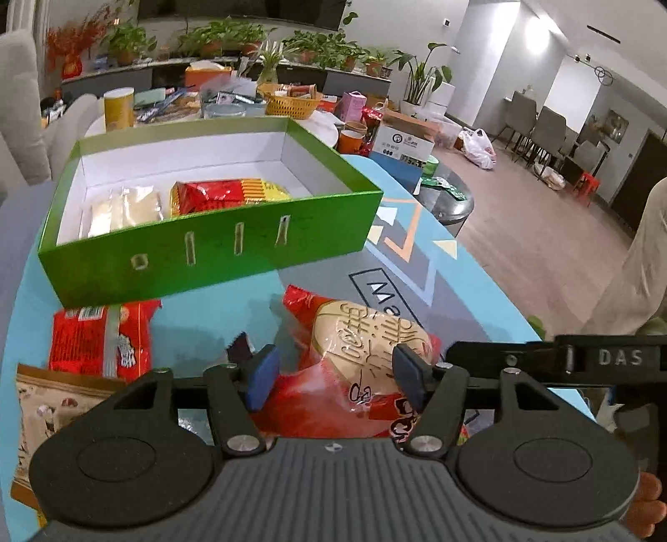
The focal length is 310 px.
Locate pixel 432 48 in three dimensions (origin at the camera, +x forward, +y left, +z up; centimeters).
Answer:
(210.4, -88.6, 205.5)

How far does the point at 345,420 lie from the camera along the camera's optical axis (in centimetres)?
12.8

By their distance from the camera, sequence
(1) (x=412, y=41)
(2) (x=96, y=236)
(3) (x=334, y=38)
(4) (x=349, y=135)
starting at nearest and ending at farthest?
(2) (x=96, y=236)
(4) (x=349, y=135)
(3) (x=334, y=38)
(1) (x=412, y=41)

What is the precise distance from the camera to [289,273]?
264 mm

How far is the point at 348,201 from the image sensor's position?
248 millimetres

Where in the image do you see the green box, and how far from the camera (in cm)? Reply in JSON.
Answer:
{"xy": [209, 250], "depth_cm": 20.8}

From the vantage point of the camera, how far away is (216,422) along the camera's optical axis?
2.66 inches

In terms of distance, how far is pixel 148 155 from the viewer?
0.978 ft

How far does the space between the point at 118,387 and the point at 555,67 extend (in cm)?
606.2

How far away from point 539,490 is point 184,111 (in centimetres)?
99.9

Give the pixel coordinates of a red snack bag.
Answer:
(359, 342)

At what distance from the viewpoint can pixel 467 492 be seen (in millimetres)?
44

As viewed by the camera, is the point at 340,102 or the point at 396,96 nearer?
the point at 340,102

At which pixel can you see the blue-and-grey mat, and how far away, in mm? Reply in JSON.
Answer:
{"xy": [417, 267], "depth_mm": 313}

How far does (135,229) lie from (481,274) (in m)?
0.34

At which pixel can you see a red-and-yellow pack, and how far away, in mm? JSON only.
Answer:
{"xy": [225, 194], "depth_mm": 234}

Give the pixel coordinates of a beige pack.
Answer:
(42, 409)

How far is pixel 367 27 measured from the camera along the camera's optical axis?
6.696 ft

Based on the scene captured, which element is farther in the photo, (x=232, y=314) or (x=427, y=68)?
(x=427, y=68)

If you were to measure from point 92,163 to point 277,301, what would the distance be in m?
0.28

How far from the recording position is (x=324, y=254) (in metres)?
0.28

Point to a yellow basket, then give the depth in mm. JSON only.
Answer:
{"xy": [292, 104], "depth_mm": 804}

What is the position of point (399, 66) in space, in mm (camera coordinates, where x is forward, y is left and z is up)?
(2341, -616, 1968)
